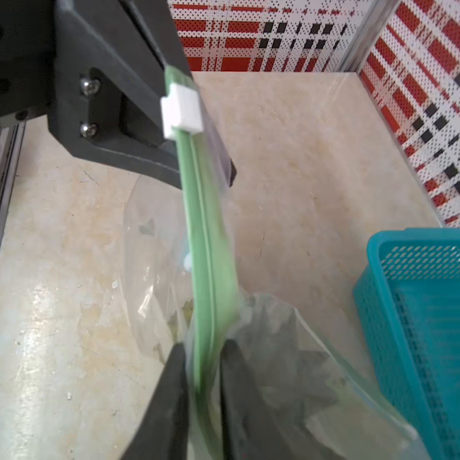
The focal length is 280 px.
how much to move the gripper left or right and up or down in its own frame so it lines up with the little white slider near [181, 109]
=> Left: 0.8 centimeters, up: 7.3 centimeters.
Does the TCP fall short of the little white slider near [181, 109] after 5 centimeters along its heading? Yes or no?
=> No.
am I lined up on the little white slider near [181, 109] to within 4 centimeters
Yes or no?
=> No.
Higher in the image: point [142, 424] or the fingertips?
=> The fingertips.
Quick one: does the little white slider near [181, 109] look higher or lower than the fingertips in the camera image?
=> Higher.
